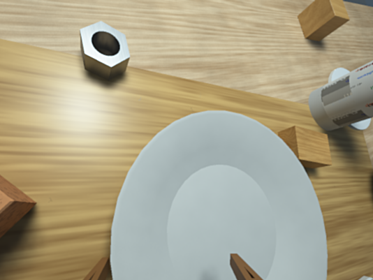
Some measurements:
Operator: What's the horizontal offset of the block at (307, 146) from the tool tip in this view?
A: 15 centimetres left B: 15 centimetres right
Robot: B: 15 centimetres right
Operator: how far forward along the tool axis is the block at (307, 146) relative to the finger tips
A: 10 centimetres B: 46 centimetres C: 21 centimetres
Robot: A: 10 centimetres
